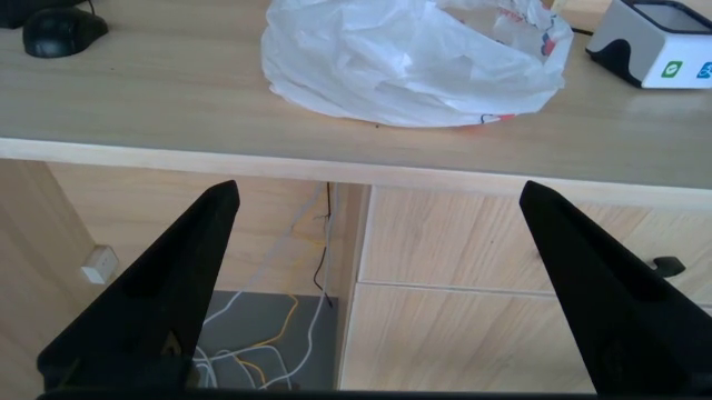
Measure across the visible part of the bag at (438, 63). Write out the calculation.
Physical size ≈ 26.2 cm
Edges: (263, 63), (564, 63)
Size in the image = 564 - 263 = 301 px
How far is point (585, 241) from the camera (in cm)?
9.5
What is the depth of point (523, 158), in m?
0.292
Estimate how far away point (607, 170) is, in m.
0.290
